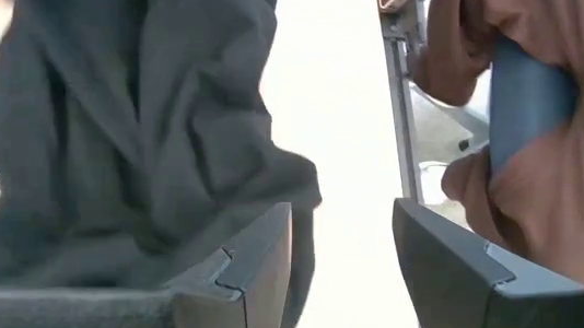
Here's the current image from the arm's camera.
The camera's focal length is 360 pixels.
Input: I'd like the distance from the camera to point (37, 12). In m, please.
Output: It's roughly 0.211 meters from the lens.
Input: What's the depth of point (342, 242) in this frame? In m, please.
Output: About 0.275 meters.
Input: For this image, is the camera closer to point (389, 321) or not, when compared with point (159, 118)?
Output: no
Input: between point (296, 108) and point (504, 102) which is further from camera
Output: Point (504, 102) lies farther out.
